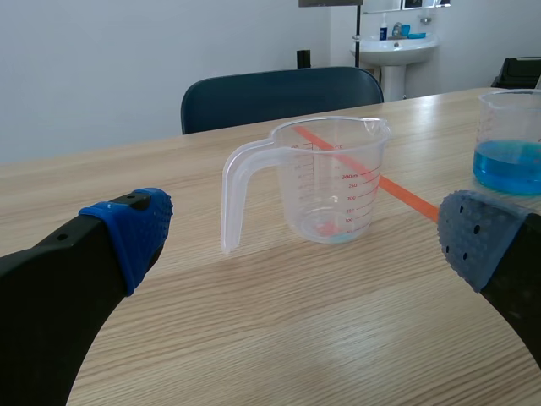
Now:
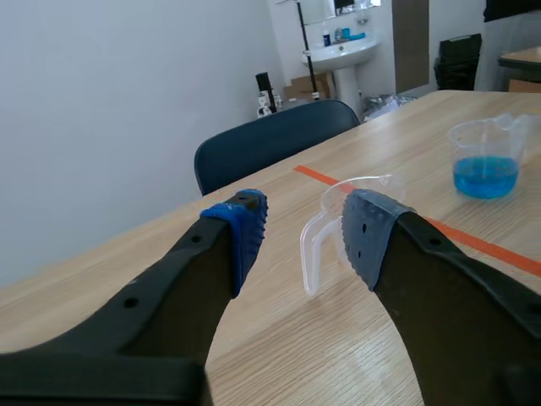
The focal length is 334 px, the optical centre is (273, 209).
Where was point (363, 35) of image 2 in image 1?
[424, 35]
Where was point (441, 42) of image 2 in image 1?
[507, 59]
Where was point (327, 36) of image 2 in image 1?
[384, 30]
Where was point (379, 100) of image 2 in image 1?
hidden
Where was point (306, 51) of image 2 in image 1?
[356, 36]
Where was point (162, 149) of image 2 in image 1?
hidden
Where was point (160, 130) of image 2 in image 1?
[186, 85]
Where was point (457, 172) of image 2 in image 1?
[480, 151]
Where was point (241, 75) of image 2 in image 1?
[283, 49]
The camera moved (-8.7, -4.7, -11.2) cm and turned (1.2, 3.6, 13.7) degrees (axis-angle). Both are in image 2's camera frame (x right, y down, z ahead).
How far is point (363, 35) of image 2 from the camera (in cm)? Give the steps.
In image 1: (424, 35)
Lens distortion: small
Corrected for the turn = (424, 35) rotated by (-1.2, -3.6, -13.7) degrees = (355, 20)
Shift in y = 20 - 35 = -15 px
Pixels from centre = 20 - 209 = -189 px
Depth = (focal length * move down - pixels from centre * move ahead) / shift = (334 * (-4.7) - (-189) * (-11.2)) / (-15) = (-1569.8 - 2116.8) / (-15) = -3686.6 / (-15) = 245.8 cm
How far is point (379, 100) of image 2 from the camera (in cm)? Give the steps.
In image 1: hidden, so can't triangulate
Depth ≈ 254.8 cm
